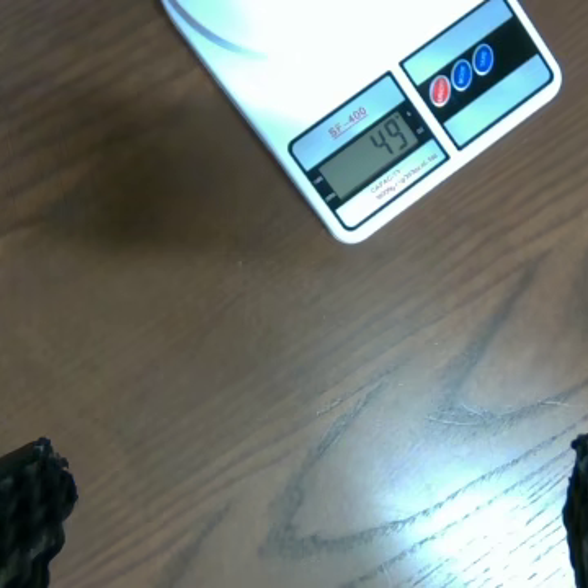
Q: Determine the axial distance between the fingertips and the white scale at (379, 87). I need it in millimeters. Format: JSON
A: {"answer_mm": 220}
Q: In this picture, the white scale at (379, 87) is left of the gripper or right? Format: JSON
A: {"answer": "right"}
